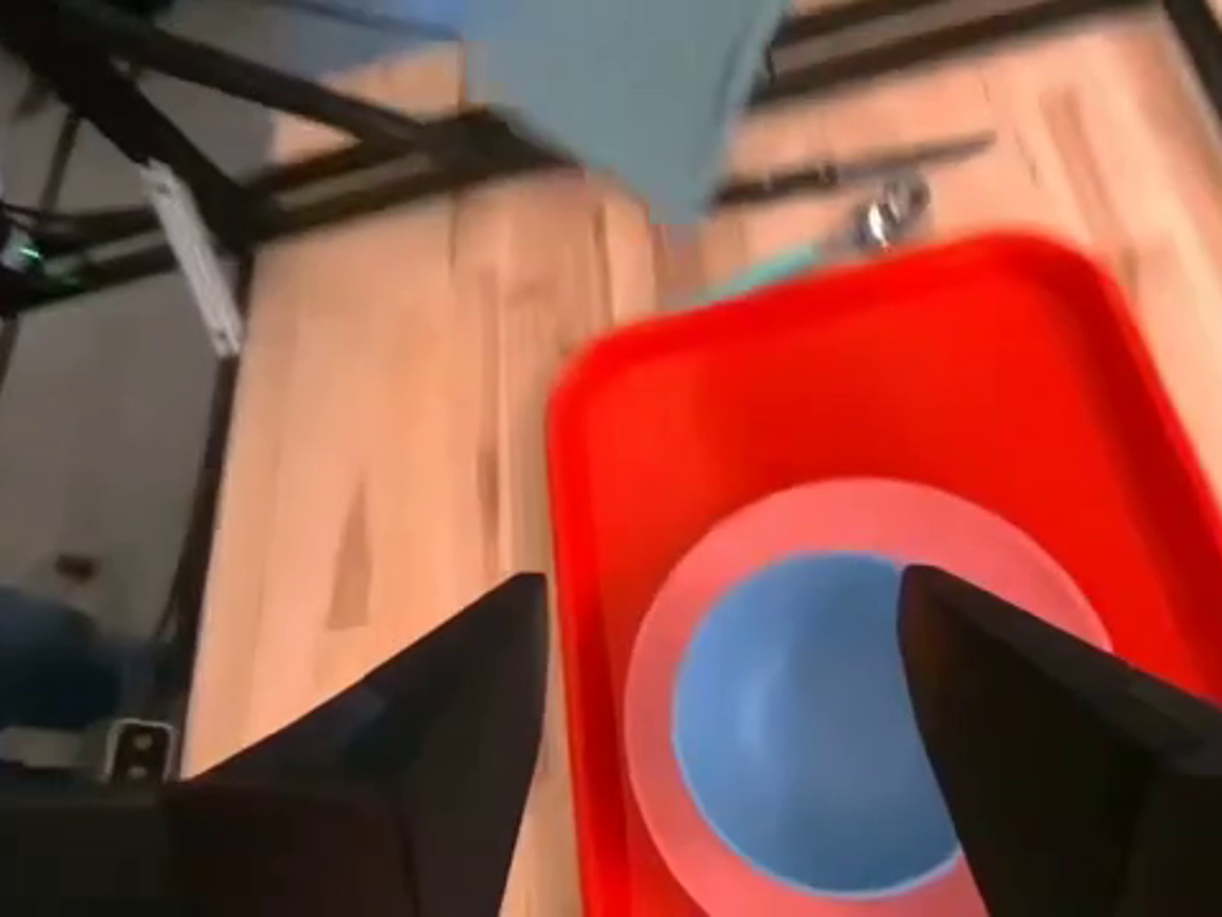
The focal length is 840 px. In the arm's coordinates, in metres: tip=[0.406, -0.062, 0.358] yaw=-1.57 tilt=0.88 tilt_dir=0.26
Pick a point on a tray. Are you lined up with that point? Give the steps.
Tray: pixel (938, 368)
Where the gripper would land if it went straight down: (872, 814)
Offset right in the image ≈ 0.065 m
Offset up in the image ≈ 0.250 m
Image right, in the arm's axes = (cos(yaw), sin(yaw)) = (cos(-1.57), sin(-1.57)) = (0.001, -1.000)
Image up, in the arm's axes = (-sin(yaw), cos(yaw)) = (1.000, 0.001)
Move = offset right * image right + offset up * image up = 0.065 * (0.001, -1.000) + 0.250 * (1.000, 0.001) = (0.250, -0.065) m
Target = tip + move = (0.406, -0.062) + (0.250, -0.065) = (0.656, -0.127) m
Length of the move = sqrt(0.250^2 + (-0.065)^2) = 0.258 m
Lined up (within 0.02 m)? 0.258 >= 0.02, so no
